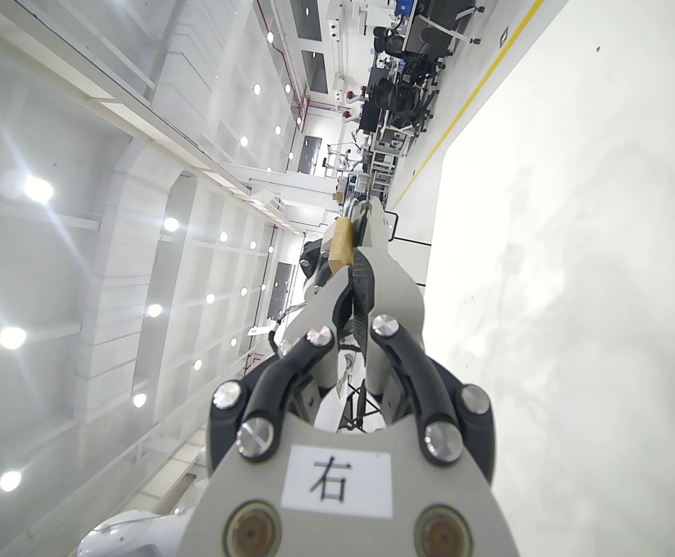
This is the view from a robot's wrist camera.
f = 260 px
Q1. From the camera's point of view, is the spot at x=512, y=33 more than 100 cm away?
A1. yes

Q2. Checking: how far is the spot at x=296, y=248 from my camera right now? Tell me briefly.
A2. Relative to the camera, the spot at x=296, y=248 sits at a depth of 6.649 m.

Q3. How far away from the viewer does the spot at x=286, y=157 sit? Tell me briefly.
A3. Along the camera's viewing axis, the spot at x=286, y=157 is 6.215 m out.

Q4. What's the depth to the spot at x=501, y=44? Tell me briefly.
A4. The spot at x=501, y=44 appears at a camera distance of 1.724 m.

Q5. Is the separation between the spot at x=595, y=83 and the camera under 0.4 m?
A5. yes

